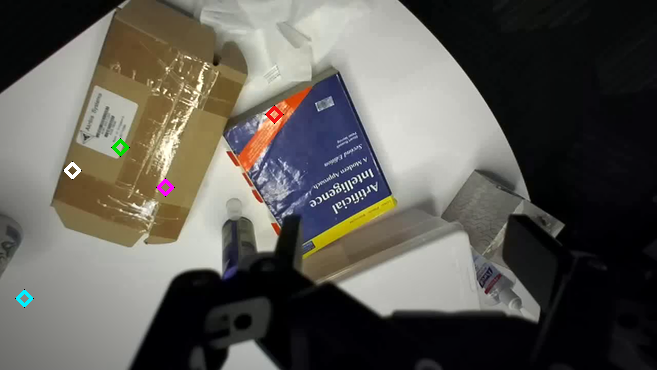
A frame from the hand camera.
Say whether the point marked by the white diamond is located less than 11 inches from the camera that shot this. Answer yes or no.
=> no
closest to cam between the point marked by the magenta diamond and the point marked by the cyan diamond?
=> the point marked by the magenta diamond
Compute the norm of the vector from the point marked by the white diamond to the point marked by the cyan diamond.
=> 10.2 inches
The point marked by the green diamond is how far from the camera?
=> 18.4 inches
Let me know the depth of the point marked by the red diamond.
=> 20.3 inches
